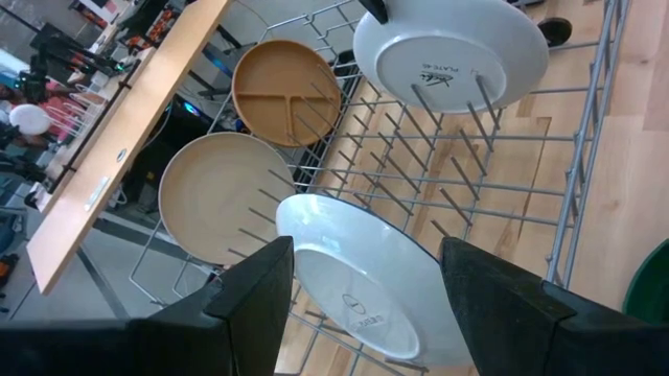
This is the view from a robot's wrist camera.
How far laterally do the gripper fingers have to travel to be aligned with the white plate @ <371, 276> (millimeters)? Roughly is fine. Spell it out. Answer: thirteen millimetres right
gripper pushed 80 millimetres where it points... still short of the white plate @ <371, 276>? (Y/N) Answer: Y
From what the wrist cam shows, up or down to be dead-on the white plate @ <371, 276>? Answer: down
